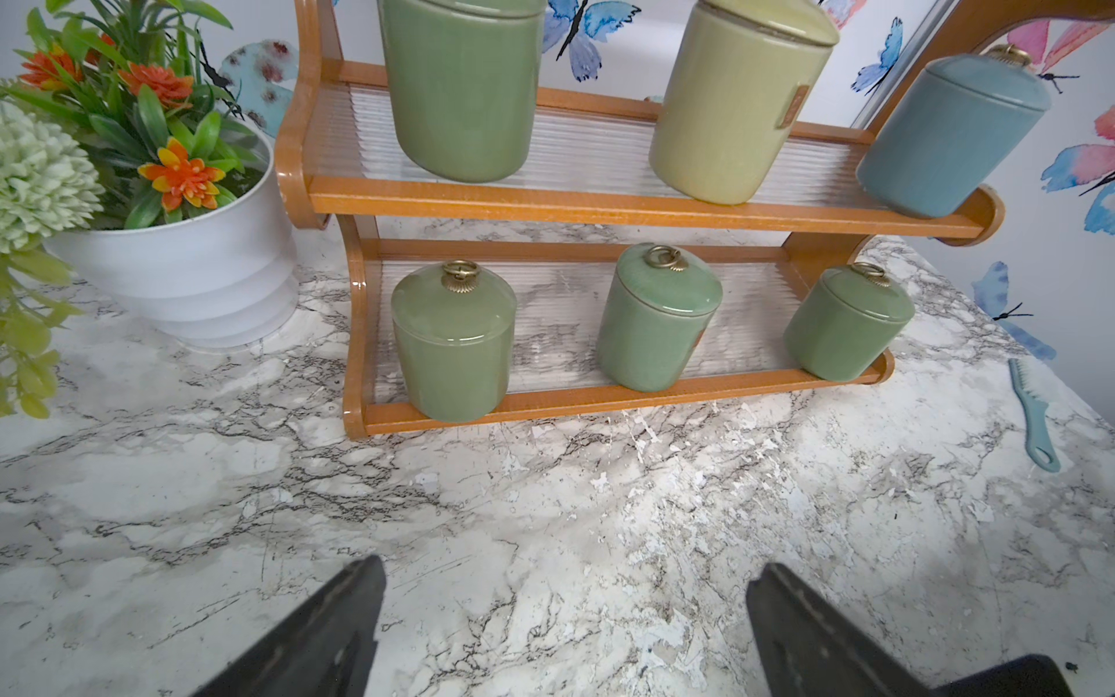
### Give me the longest visible dimension of the sage green canister at column 668, row 294. Report lengths in cm.
10.5 cm

